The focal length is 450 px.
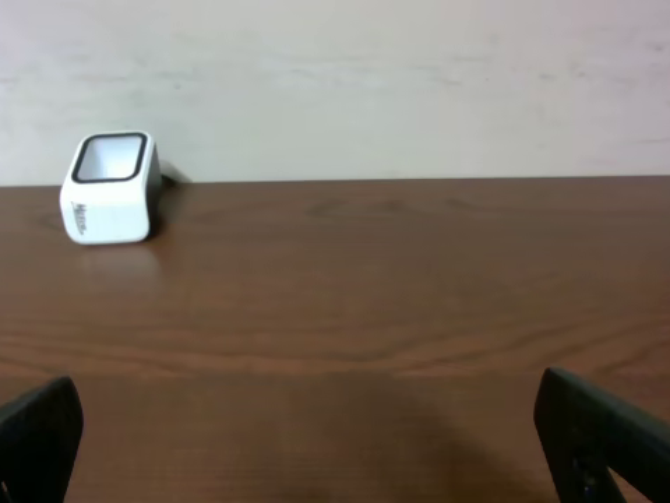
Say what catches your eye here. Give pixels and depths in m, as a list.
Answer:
- pale wall [418, 84]: 0.549 m
- scanner [109, 187]: 0.435 m

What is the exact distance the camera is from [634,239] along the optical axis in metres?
0.488

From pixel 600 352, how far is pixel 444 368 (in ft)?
0.388

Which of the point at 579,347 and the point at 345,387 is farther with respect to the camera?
the point at 579,347

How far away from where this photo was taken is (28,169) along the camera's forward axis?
22.56 inches

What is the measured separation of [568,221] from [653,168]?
204mm

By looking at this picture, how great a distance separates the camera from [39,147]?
559 mm

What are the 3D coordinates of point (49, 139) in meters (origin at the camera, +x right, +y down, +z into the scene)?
(-0.369, -0.145, 0.554)

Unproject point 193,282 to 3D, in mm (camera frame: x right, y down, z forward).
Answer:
(-131, 29, 408)

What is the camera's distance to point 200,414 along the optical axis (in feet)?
0.942

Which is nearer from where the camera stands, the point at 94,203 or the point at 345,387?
the point at 345,387

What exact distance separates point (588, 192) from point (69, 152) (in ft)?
2.180

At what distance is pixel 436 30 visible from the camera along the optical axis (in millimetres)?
519

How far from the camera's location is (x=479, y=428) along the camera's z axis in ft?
0.939

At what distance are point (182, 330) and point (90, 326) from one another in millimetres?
78

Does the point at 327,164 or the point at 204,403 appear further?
the point at 327,164

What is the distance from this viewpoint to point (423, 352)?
0.340 metres

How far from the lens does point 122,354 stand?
0.329 meters
